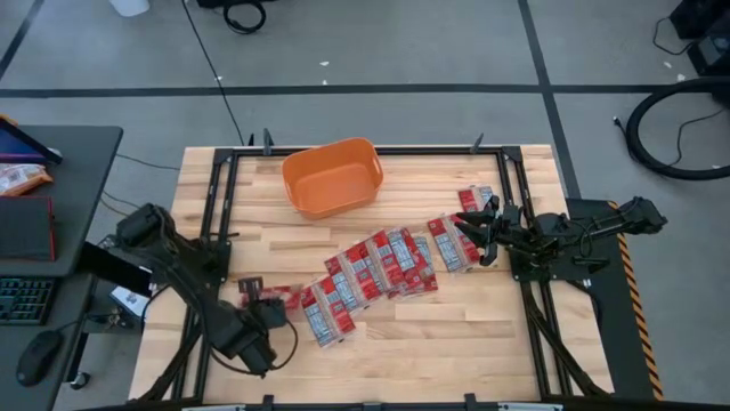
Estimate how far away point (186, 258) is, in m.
0.86
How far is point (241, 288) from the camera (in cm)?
83.5
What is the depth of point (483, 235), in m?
0.83
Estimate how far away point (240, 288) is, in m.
0.83
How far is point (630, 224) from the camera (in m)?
0.85
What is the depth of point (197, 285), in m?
0.64
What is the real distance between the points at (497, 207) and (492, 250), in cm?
13.7
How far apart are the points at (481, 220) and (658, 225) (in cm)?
42.4
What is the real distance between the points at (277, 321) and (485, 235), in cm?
50.0
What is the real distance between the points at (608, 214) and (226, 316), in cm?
86.4
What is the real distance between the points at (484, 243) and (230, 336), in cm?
56.6
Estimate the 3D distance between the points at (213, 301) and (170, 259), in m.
0.11
